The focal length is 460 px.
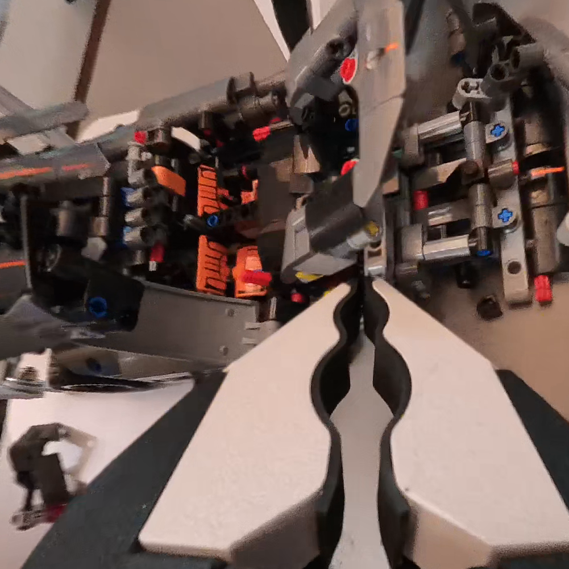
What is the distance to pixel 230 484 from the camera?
7.1 centimetres

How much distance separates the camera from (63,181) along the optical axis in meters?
0.201

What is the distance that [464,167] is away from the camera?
0.505 ft

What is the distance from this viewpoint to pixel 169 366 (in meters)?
0.185

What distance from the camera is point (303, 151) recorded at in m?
0.172

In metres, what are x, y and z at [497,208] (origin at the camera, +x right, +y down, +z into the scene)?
(0.074, -0.026, 0.151)

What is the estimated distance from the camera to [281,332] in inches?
4.26

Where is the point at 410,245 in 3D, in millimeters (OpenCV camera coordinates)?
(46, -13, 159)

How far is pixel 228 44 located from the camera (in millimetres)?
294

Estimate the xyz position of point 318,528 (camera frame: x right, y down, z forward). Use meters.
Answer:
(0.006, 0.038, 0.067)

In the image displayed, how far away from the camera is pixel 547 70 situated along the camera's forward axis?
6.23 inches

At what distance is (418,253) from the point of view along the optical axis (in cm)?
15.6
